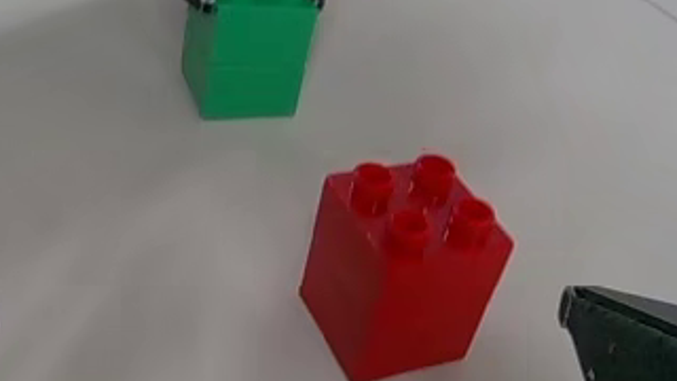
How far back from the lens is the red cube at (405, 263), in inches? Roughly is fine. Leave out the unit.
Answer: 7
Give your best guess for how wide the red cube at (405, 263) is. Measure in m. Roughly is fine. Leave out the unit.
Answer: 0.05
